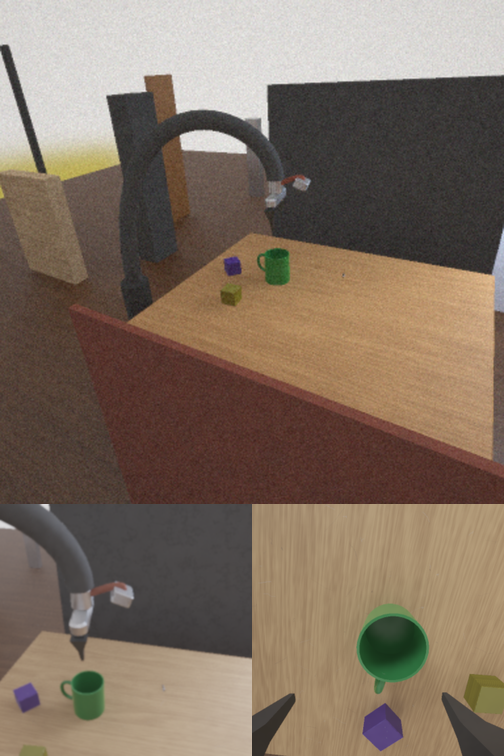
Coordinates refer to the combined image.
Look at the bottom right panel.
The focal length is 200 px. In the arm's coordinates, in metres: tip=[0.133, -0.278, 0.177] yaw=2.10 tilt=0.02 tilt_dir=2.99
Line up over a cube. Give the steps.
Cube: pixel (383, 727)
Going straight down, the gripper lands at: (376, 632)
Error right in the image ≈ 0.009 m
Error up in the image ≈ -0.141 m
Image right, in the arm's axes = (cos(yaw), sin(yaw)) = (cos(2.10), sin(2.10)) = (-0.505, 0.863)
Image up, in the arm's axes = (-sin(yaw), cos(yaw)) = (-0.863, -0.505)
Move = error right · image right + error up · image up = 0.009 · (-0.505, 0.863) + (-0.141) · (-0.863, -0.505) = (0.117, 0.079) m
Target = tip + move = (0.133, -0.278) + (0.117, 0.079) = (0.250, -0.199) m
Distance to move = √(0.117² + 0.079²) = 0.141 m
Lined up to begin with (within 0.02 m)? 0.141 ≥ 0.02, so no
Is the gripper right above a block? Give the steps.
Block: pixel (486, 693)
Going straight down, the gripper lands at: (376, 632)
Error right in the image ≈ 0.164 m
Error up in the image ≈ -0.083 m
Image right, in the arm's axes = (cos(yaw), sin(yaw)) = (cos(2.10), sin(2.10)) = (-0.505, 0.863)
Image up, in the arm's axes = (-sin(yaw), cos(yaw)) = (-0.863, -0.505)
Move = error right · image right + error up · image up = 0.164 · (-0.505, 0.863) + (-0.083) · (-0.863, -0.505) = (-0.011, 0.183) m
Target = tip + move = (0.133, -0.278) + (-0.011, 0.183) = (0.122, -0.095) m
Distance to move = √((-0.011)² + 0.183²) = 0.183 m
Lined up (within 0.02 m)? 0.183 ≥ 0.02, so no
